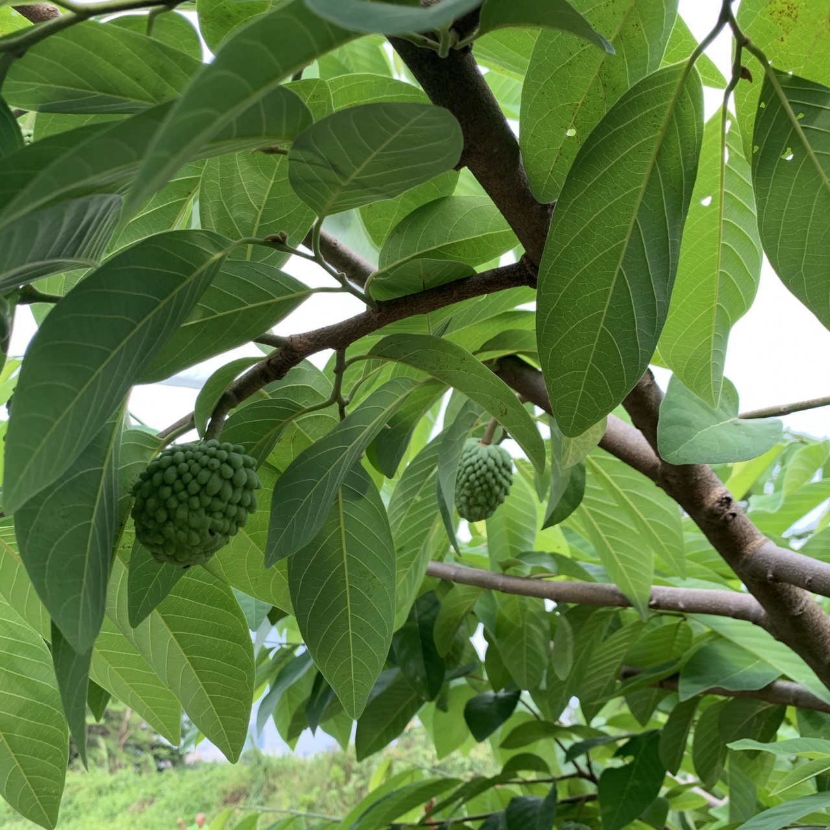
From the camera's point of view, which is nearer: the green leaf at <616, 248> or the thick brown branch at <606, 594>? Out of the green leaf at <616, 248> and the thick brown branch at <606, 594>, closest to the camera is the green leaf.
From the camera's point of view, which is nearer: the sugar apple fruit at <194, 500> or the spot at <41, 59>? Out of the sugar apple fruit at <194, 500> and the spot at <41, 59>, closest to the camera is the spot at <41, 59>.
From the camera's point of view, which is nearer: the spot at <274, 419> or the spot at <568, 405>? Out of the spot at <274, 419> and the spot at <568, 405>, closest to the camera is the spot at <568, 405>.
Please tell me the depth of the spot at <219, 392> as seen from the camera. In this image, the depth of the spot at <219, 392> is roughly 0.488 m.
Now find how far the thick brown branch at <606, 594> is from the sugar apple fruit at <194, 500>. The Euclidean distance from the sugar apple fruit at <194, 500> to the thick brown branch at <606, 594> measures 0.440 m.
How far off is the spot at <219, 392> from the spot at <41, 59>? A straight line from the spot at <41, 59> to the spot at <219, 392> would be 0.160 m long.
